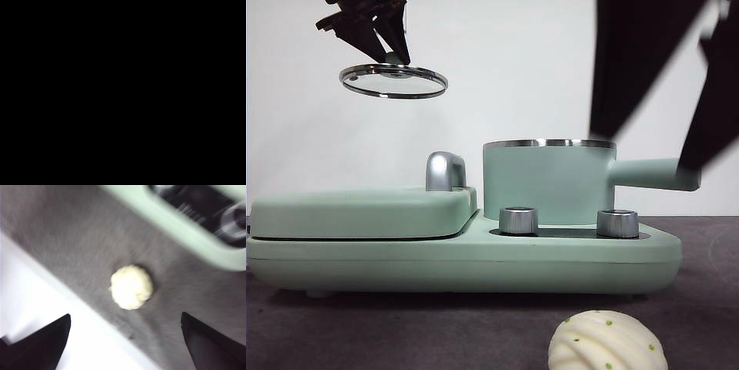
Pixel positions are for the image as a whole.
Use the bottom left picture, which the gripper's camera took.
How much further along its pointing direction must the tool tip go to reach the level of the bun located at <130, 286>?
Looks like 3.4 inches.
